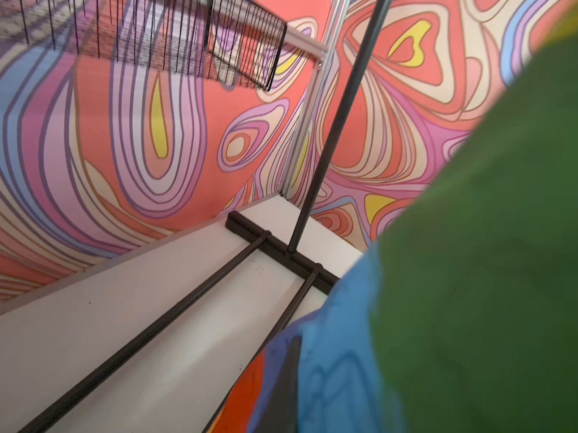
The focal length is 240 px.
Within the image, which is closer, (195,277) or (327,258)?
(195,277)

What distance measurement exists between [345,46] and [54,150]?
695 mm

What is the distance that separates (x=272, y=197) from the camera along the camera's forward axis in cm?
89.9

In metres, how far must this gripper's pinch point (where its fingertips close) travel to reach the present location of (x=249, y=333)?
0.402

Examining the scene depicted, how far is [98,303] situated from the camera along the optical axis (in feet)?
1.425

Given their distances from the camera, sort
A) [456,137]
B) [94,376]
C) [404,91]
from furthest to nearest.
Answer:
[404,91] > [456,137] > [94,376]

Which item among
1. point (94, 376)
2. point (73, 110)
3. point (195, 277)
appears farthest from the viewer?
point (195, 277)

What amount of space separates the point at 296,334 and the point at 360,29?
2.601ft

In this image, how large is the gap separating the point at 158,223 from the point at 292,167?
0.480m

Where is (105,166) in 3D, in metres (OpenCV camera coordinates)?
(-0.307, -0.079, 0.439)

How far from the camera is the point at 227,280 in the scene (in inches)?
21.11

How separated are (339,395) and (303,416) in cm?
1.1

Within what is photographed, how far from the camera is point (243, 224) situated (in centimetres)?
64.6

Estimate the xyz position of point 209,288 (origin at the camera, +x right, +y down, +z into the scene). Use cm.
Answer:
(-15.0, 13.0, 48.8)

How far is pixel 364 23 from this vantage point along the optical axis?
2.093 ft

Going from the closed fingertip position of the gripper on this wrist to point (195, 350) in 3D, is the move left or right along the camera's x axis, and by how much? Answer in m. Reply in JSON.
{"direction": "left", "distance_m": 0.158}

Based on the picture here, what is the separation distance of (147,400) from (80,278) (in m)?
0.259

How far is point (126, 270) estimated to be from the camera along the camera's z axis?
1.622 ft

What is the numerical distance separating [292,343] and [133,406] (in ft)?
1.244

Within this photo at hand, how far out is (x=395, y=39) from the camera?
23.74 inches

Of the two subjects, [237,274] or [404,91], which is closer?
[237,274]

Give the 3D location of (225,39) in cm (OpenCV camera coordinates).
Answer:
(-12.0, -32.4, 48.1)

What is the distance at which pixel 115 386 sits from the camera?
13.84 inches

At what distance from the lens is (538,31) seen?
0.445m

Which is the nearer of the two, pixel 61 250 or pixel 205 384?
pixel 205 384

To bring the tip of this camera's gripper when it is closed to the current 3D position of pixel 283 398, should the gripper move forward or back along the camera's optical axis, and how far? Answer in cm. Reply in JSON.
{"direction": "back", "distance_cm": 3.0}

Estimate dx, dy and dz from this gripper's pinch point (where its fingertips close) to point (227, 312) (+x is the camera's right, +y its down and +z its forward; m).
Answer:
(-0.124, 0.123, 0.384)
